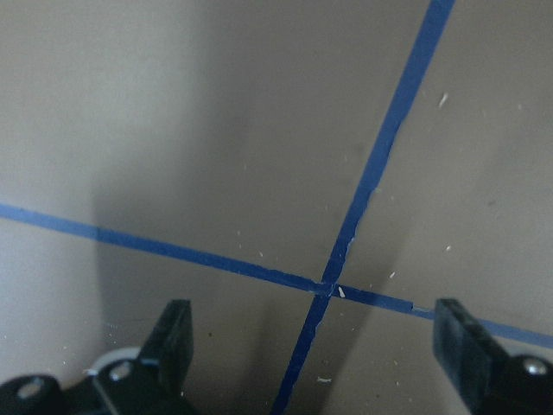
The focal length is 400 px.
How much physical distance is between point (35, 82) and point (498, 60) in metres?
0.222

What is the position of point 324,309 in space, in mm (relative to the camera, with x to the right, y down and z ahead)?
(26, 65, 256)

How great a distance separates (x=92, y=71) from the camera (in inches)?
7.78

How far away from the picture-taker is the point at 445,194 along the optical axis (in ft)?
0.701

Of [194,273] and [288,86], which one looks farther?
[194,273]

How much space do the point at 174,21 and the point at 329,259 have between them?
0.149 meters

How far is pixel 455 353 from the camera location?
4.87 inches

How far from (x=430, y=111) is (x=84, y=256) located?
0.216 metres

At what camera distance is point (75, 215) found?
0.237 m

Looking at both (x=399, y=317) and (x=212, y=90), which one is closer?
(x=212, y=90)

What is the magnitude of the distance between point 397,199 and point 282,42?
0.327ft

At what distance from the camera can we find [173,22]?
0.185m

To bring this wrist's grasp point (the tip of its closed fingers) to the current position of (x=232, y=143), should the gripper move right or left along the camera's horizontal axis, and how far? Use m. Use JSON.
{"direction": "left", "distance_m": 0.038}

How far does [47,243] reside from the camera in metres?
0.248

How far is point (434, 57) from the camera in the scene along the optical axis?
0.601 feet

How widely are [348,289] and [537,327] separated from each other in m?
0.121

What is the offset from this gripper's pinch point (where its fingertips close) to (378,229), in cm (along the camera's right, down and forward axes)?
(4.2, -2.6, 6.7)

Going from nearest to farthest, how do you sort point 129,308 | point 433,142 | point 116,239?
point 433,142 < point 116,239 < point 129,308

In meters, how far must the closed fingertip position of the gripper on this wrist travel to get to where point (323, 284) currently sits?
0.089

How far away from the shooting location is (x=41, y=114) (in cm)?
21.0

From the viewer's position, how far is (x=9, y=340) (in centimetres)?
29.0

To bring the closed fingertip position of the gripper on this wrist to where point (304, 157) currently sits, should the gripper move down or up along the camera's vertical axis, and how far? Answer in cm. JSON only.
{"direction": "up", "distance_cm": 6.4}

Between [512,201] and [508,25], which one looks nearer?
[508,25]

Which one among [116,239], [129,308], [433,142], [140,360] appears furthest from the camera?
[129,308]

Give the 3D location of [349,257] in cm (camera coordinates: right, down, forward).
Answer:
(3.9, 3.0, 23.6)

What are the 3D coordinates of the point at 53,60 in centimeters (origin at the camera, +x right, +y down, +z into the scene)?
(-11.2, -7.2, 19.6)
